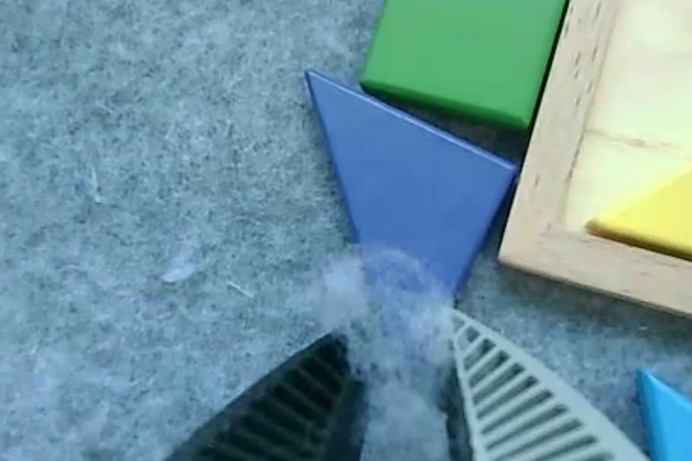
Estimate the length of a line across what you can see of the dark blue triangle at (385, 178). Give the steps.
Real size ≈ 2.6 cm
Edge pixels: (357, 239), (415, 118)
Size in the image = √((415 − 357)² + (239 − 118)²) = 134 px
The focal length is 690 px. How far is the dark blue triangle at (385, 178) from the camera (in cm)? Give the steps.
Distance = focal length × real size / size in the image = 690 × 2.6 / 134 = 13.4 cm
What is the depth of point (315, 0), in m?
0.147
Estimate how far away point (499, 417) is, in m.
0.095
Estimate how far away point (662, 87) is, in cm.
13.3
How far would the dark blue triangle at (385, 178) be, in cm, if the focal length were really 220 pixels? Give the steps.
Distance = focal length × real size / size in the image = 220 × 2.6 / 134 = 4.3 cm
